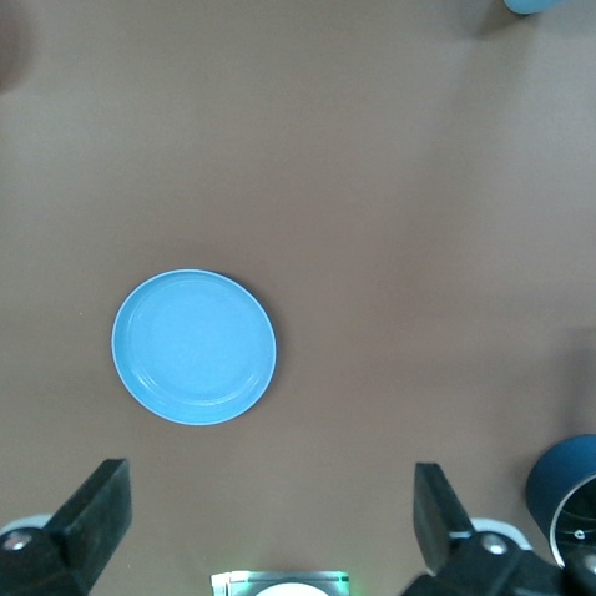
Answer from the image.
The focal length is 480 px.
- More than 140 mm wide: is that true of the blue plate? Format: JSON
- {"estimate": true}
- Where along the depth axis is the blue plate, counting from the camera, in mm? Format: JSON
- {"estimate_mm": 598}
